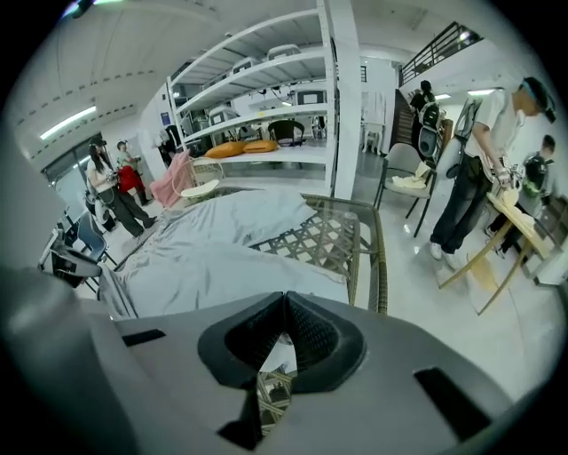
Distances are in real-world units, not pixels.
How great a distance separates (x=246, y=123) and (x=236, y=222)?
1.837 meters

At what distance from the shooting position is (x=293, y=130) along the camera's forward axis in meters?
1.596

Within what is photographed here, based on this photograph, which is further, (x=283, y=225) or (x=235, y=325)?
(x=283, y=225)

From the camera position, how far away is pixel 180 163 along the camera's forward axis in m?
1.460

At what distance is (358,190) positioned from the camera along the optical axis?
5.447 feet

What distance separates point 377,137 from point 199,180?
3995 mm

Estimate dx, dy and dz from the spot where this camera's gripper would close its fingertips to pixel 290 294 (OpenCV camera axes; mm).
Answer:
(11, 0, -8)

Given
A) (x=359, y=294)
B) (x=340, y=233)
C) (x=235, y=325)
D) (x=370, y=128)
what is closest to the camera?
(x=235, y=325)

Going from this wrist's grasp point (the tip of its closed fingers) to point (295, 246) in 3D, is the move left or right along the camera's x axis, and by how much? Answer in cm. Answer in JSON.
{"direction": "right", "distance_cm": 2.7}

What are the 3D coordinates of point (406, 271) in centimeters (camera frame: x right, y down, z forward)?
(94.3, 34.9, 81.1)

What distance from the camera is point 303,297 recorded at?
0.308ft

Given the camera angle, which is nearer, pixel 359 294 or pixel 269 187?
pixel 359 294

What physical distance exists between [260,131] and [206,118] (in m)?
2.248

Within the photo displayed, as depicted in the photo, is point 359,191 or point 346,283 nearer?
point 346,283

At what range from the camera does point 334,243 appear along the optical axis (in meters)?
0.273

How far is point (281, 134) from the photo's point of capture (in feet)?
5.455

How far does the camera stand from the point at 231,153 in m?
1.296

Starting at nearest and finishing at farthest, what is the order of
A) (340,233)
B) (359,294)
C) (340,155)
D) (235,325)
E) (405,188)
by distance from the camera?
(235,325)
(359,294)
(340,233)
(405,188)
(340,155)

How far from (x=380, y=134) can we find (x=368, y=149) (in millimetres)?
541

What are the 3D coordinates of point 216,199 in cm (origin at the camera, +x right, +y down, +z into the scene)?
(-25.2, -10.1, 45.7)

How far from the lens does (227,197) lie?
456 mm

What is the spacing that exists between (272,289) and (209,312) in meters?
0.140

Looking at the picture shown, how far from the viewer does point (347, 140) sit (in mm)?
1197

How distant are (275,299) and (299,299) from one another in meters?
0.018

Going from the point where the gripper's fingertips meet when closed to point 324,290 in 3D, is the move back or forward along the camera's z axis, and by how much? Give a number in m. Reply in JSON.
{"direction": "forward", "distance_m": 0.078}

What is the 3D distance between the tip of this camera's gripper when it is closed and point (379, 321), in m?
0.078

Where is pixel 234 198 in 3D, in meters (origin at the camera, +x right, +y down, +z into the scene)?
(-0.175, -0.097, 0.440)
